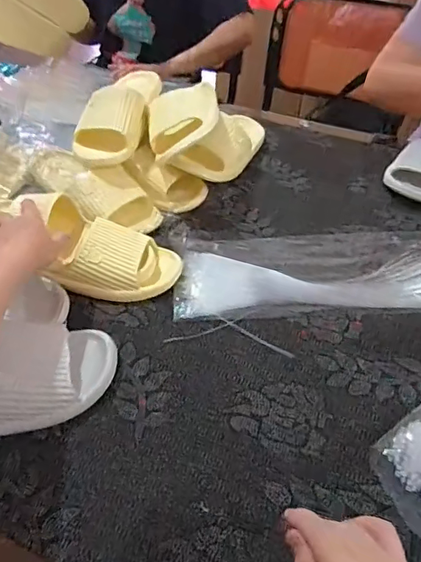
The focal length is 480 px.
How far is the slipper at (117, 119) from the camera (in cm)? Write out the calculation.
Edges: (137, 71), (95, 167)
Physical size across the view ≈ 17.3 cm
Apparent size = √((137 - 95)² + (167 - 71)²) = 105 px
Depth = focal length · physical size / apparent size = 480 · 17.3 / 105 = 79.1 cm
